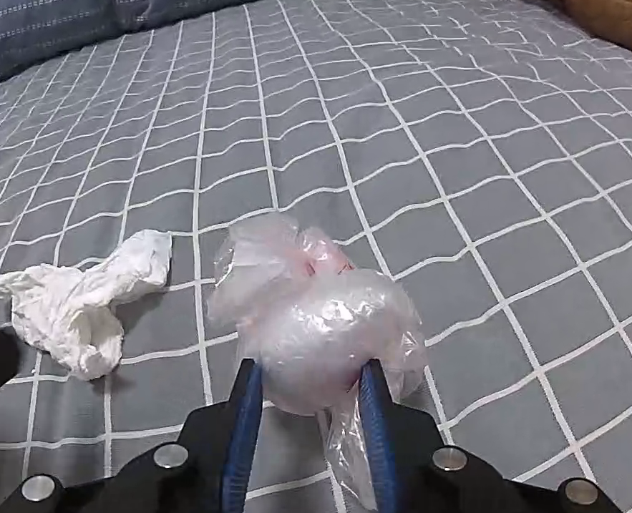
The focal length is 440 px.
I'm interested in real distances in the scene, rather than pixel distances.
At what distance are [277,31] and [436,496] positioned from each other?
0.532m

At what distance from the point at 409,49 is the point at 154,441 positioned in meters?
0.404

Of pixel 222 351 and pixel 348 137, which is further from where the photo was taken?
pixel 348 137

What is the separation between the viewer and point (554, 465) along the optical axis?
136 millimetres

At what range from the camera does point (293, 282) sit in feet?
0.396

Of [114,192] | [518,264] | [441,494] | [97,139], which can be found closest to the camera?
[441,494]

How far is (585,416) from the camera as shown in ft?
0.477

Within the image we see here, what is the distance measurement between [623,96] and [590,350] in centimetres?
27.1

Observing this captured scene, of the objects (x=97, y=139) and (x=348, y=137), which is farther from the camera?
(x=97, y=139)

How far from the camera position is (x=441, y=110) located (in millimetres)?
297

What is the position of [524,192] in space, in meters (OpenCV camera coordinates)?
(0.120, -0.037, 0.233)

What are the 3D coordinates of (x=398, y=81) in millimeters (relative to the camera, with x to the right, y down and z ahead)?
(68, -145, 340)

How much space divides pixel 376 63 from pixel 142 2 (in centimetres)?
42.6

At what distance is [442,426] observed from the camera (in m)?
0.160

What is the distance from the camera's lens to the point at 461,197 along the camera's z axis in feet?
0.780

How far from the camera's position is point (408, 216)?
0.771ft

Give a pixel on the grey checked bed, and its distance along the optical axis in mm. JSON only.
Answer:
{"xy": [518, 157], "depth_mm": 254}

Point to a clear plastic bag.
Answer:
(315, 318)

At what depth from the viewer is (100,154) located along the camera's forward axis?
331 millimetres
